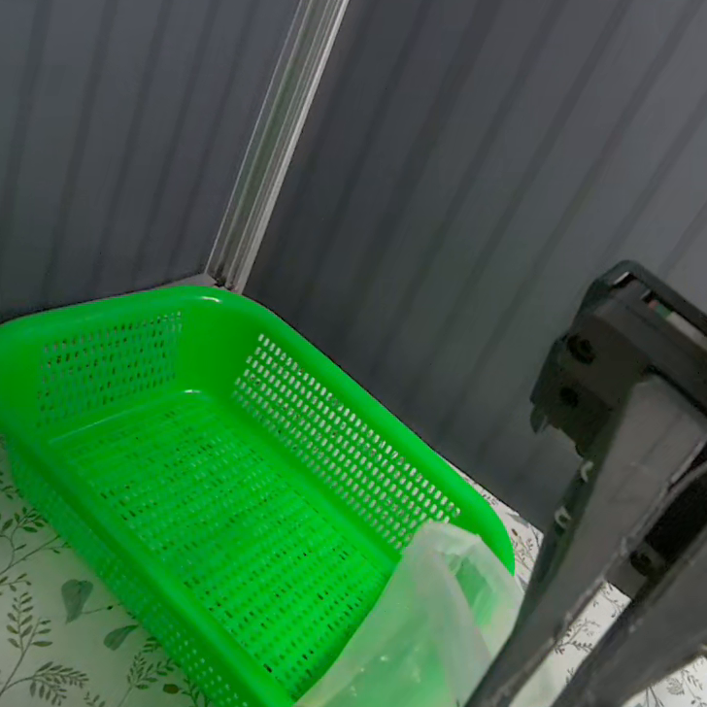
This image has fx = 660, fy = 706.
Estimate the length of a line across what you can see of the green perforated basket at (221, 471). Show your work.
Physical span ≈ 24.9 cm
Edge pixels: (104, 585), (338, 369)
Span in pixels = √((338 − 104)² + (585 − 369)²) = 318 px
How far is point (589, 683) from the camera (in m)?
0.12
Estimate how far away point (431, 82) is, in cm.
69.8
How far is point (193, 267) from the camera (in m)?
0.81
